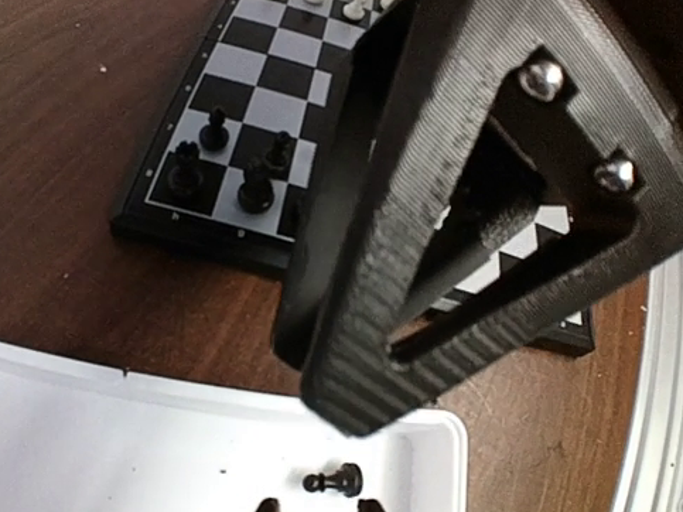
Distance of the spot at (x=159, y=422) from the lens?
7 in.
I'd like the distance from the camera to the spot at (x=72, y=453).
6 in.
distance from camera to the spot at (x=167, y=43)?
11 in.
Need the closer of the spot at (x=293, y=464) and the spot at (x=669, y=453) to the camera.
The spot at (x=293, y=464).
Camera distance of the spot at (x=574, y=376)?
11 in.
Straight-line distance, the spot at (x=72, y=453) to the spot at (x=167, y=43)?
10 in.
